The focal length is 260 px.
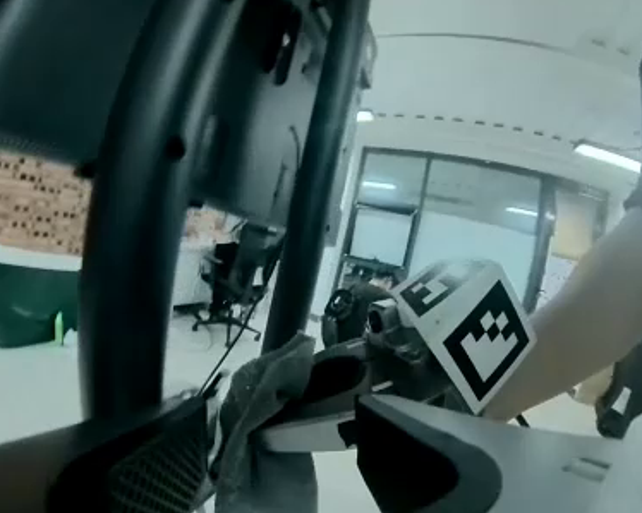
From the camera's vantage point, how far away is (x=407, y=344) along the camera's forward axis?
146 millimetres

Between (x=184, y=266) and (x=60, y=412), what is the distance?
177.2 cm

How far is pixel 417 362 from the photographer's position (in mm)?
132

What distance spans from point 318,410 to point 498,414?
11.2 cm

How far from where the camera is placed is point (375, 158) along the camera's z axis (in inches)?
153.82

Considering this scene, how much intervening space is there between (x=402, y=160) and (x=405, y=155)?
9.4 cm

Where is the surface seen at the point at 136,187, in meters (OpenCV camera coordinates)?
(-0.086, -0.034, 0.103)

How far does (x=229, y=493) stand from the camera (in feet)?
0.369

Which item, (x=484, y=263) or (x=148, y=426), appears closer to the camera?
(x=148, y=426)

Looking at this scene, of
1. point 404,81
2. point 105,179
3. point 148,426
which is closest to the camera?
point 148,426

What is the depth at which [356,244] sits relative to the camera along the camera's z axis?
393.4cm

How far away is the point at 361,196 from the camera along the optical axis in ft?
12.996

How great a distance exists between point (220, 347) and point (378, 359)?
2.281 meters

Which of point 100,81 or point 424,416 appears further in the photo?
point 100,81

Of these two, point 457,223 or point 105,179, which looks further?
point 457,223

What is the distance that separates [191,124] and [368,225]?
3869 millimetres

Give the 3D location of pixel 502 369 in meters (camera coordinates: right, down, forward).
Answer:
(0.098, 0.058, 0.119)

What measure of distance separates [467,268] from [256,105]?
29.5 cm

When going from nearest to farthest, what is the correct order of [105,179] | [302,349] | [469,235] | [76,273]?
[105,179], [302,349], [76,273], [469,235]

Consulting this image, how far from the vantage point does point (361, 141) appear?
388.5 centimetres

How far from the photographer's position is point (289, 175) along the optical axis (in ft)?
1.369

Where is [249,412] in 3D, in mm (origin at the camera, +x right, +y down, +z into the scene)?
(-38, 88, 127)

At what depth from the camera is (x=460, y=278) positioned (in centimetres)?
13.3
